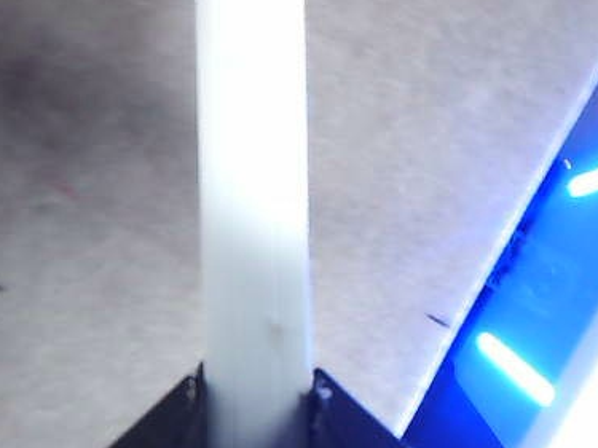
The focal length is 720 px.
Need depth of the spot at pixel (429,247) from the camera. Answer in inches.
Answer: 10.2 in.
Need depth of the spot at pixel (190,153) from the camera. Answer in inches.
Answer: 10.1 in.
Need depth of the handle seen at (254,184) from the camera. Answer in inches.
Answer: 4.5 in.
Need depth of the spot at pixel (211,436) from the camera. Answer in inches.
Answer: 4.6 in.
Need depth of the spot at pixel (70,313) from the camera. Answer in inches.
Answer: 10.0 in.
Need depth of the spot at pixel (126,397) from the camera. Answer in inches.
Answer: 10.1 in.
